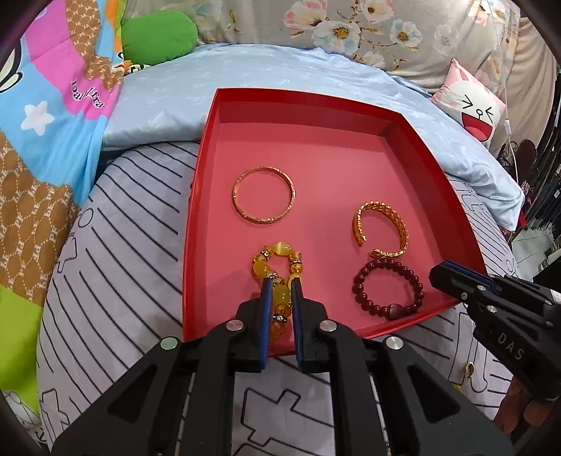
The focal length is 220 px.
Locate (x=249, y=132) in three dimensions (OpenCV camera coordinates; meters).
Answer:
(-0.035, -0.107, 0.224)

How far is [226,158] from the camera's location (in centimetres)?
20.1

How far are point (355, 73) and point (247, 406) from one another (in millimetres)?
902

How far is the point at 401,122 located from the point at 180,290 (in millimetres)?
314

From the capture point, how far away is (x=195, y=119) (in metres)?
0.228

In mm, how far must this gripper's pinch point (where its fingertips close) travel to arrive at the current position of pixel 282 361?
53

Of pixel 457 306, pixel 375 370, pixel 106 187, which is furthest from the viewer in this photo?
pixel 106 187

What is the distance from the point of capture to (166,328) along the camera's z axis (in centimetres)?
12.4

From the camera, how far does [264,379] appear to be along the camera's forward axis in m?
0.113

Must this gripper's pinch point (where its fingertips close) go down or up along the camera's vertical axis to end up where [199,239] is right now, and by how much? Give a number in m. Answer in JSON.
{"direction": "up", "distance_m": 0.027}

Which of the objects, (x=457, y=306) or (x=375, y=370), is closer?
(x=375, y=370)

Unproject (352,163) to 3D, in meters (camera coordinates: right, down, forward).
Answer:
(0.081, -0.072, 0.224)

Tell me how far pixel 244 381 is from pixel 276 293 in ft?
0.212

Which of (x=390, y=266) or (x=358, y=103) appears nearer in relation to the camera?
(x=390, y=266)

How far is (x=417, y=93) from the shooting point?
726 millimetres

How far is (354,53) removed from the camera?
728 millimetres

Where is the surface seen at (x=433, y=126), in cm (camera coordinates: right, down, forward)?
(39.9, -26.5, 41.3)

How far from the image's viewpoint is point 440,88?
2.170 ft

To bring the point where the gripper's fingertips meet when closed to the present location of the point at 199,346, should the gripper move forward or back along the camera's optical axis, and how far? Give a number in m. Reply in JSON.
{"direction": "back", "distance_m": 0.059}

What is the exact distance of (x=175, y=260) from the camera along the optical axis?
15.6 cm

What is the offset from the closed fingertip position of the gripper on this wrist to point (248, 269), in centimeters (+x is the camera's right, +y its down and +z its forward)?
(-2.3, -0.4, 2.3)

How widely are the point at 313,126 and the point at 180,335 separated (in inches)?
10.18

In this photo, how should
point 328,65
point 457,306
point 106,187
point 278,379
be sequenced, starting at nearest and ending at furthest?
point 278,379 → point 457,306 → point 106,187 → point 328,65

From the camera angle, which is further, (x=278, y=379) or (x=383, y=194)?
(x=383, y=194)

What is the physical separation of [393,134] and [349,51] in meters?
0.862

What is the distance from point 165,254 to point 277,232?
0.094m

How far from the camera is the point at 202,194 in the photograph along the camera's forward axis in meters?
0.161
